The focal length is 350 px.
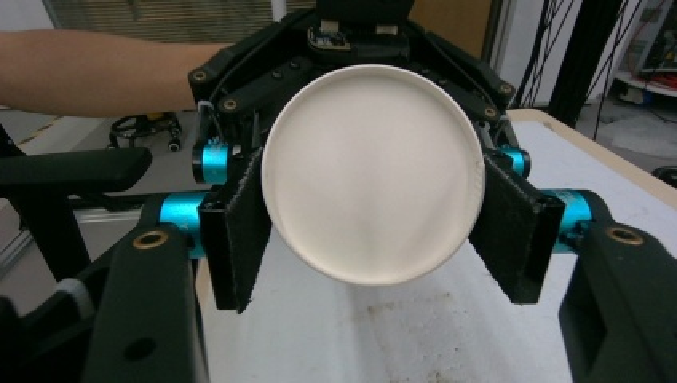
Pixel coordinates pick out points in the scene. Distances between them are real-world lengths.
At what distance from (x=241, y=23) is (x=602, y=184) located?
2.513 m

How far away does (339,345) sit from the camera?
268mm

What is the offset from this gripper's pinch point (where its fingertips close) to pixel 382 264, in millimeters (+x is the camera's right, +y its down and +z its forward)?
(3, 13, -22)

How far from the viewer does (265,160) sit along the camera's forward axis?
0.089 metres

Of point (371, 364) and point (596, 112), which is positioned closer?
point (371, 364)

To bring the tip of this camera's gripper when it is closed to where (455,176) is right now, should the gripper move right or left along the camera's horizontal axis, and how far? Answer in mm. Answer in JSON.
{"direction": "right", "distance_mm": 21}

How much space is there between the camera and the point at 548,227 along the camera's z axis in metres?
0.070

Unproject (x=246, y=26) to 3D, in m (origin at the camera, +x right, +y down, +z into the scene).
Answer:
(-0.645, -1.156, 2.426)

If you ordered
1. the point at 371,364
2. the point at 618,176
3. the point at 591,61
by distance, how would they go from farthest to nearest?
the point at 591,61
the point at 618,176
the point at 371,364

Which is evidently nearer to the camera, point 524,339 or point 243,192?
point 243,192

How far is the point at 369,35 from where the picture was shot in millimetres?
166

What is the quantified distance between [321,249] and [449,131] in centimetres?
4.5

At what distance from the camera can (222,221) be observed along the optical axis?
2.84 inches

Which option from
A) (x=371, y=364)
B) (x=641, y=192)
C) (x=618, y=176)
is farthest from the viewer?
(x=618, y=176)

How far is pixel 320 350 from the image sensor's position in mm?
265

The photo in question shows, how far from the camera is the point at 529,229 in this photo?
0.071 meters

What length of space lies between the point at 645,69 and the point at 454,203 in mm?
3130

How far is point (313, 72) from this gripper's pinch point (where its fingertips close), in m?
0.079

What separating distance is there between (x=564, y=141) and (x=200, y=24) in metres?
2.522

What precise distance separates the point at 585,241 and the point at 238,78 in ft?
0.456

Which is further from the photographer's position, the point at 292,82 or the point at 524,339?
the point at 524,339

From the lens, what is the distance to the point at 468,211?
87 millimetres

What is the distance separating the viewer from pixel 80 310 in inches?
2.65

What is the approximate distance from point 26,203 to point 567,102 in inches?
60.19

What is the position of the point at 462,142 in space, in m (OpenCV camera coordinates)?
(0.032, -0.012, 0.089)

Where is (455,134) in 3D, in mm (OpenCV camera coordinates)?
(30, -14, 89)

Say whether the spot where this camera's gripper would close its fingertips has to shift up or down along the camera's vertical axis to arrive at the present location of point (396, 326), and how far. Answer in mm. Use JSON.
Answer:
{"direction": "down", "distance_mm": 103}
